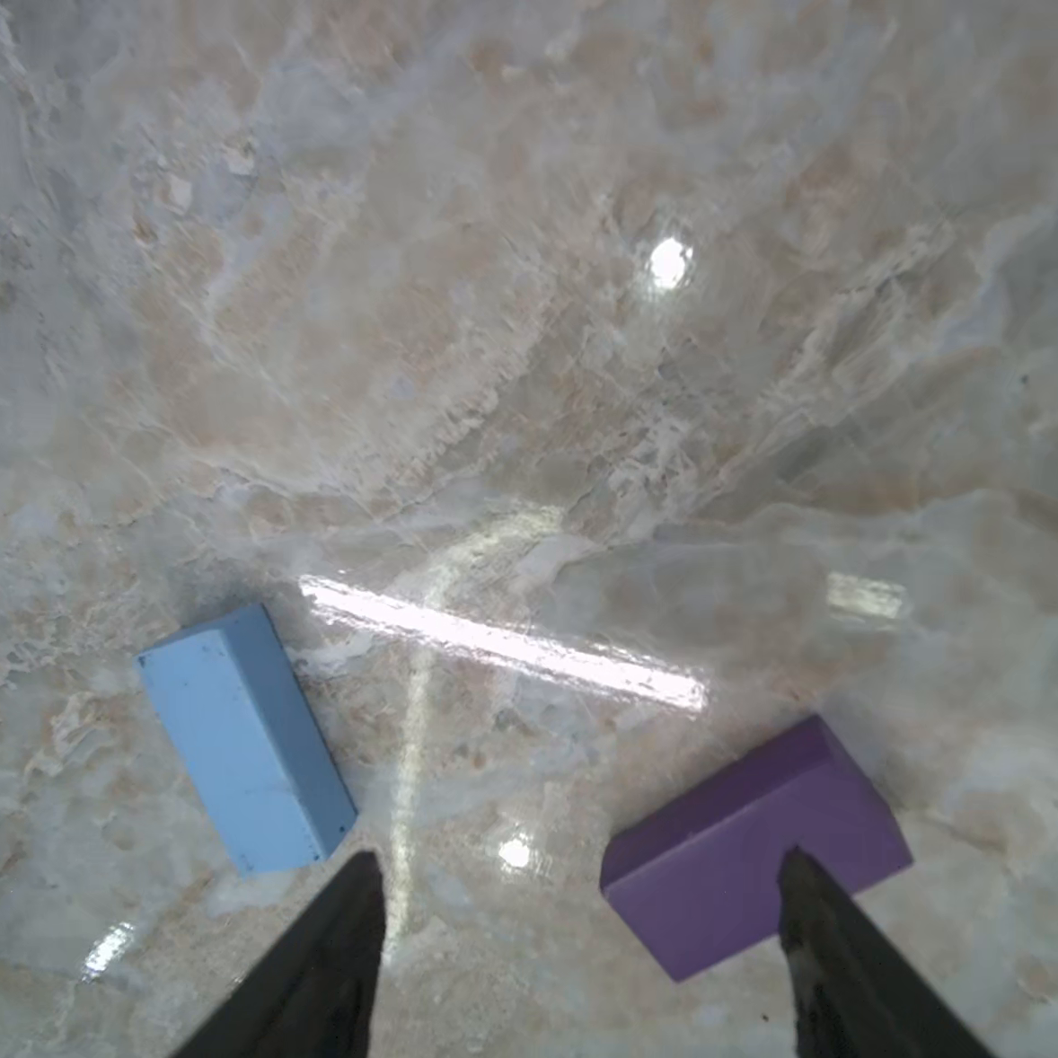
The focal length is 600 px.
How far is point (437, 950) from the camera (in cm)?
17.2
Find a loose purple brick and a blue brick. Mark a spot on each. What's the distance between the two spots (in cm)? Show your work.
Loose purple brick: pixel (747, 841), depth ≈ 12.9 cm
Blue brick: pixel (251, 737), depth ≈ 14.5 cm
Offset across the image ≈ 11.6 cm
Depth offset = 14.5 − 12.9 = 1.6 cm
Total distance = √(offset across the image² + depth offset²) = √(11.6² + 1.6²) = 11.7 cm
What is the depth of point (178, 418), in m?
0.144
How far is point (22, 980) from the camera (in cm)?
20.8
